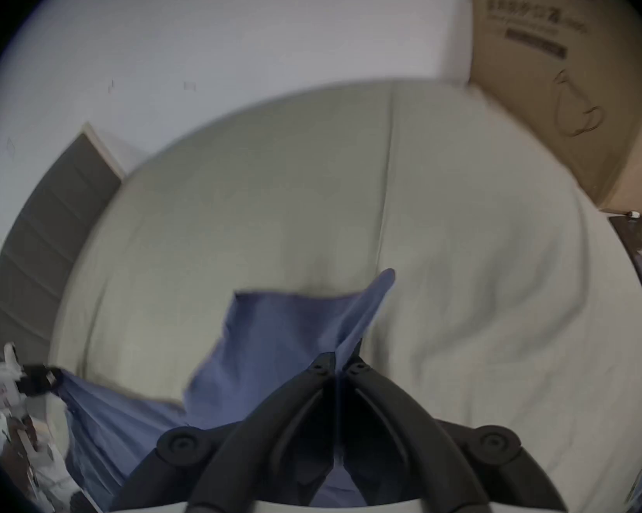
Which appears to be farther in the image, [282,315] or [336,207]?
[336,207]

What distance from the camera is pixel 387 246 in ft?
0.661

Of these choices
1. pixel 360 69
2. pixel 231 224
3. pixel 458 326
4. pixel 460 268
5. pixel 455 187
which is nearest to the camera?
pixel 458 326

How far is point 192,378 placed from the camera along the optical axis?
17.1 cm

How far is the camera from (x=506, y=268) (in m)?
0.161

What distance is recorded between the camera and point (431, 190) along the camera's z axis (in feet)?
0.747

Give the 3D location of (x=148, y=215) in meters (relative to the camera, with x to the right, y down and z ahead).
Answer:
(-0.359, -0.087, 0.366)

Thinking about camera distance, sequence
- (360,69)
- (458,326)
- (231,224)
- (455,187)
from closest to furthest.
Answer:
(458,326) < (455,187) < (231,224) < (360,69)

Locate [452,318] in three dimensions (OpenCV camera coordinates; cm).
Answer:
(10.6, 5.0, 15.4)

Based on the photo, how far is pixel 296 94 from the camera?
1.774 feet

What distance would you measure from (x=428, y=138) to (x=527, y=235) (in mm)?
210

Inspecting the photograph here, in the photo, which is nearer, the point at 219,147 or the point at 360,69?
the point at 219,147

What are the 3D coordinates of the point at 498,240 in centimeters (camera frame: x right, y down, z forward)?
(18.1, -1.8, 17.7)

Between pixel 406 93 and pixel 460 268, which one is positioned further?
pixel 406 93

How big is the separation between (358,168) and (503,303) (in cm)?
23.0

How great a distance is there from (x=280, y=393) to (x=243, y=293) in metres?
0.150

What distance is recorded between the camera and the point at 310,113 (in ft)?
1.372

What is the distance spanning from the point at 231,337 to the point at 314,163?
0.248 m

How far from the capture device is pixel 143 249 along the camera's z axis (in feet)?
1.004

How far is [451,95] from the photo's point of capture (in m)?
0.390

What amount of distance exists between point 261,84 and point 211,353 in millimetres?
768

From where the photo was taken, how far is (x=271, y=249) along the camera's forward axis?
232mm

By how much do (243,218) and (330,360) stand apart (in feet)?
0.730
